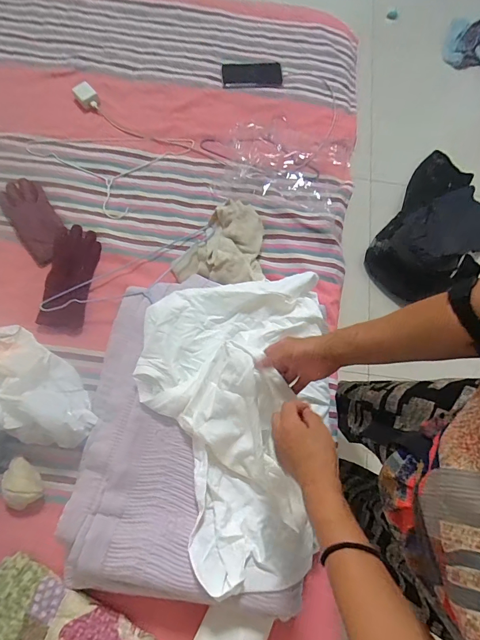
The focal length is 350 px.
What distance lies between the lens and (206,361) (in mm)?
627

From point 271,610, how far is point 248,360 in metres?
0.370

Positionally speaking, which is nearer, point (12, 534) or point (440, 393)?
point (440, 393)

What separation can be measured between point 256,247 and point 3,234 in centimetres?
57.9

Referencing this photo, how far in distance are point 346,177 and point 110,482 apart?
85.7 centimetres

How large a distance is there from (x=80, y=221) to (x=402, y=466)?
80.5cm

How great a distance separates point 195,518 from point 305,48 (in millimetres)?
1237

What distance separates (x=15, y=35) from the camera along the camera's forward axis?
102.6 cm

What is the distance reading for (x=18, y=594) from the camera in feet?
1.886

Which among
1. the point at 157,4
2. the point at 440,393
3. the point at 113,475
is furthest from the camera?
the point at 157,4

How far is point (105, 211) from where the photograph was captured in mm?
842

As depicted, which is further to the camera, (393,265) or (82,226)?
(393,265)

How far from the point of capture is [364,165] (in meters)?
1.537

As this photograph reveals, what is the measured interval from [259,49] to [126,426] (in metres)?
1.107

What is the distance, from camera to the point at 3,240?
0.805m

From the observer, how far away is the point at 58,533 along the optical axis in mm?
548

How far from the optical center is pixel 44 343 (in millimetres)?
737

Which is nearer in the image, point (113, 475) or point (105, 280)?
point (113, 475)

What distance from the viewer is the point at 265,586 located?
52.3 cm

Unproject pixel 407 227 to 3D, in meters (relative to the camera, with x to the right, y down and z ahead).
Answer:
(0.688, -0.380, 1.455)

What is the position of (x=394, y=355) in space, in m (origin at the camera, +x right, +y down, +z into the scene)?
(0.184, 0.043, 0.421)

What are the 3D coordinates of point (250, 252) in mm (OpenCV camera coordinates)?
(22, -146, 769)

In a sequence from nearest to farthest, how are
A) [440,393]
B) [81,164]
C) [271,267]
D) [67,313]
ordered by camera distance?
[440,393] → [67,313] → [271,267] → [81,164]
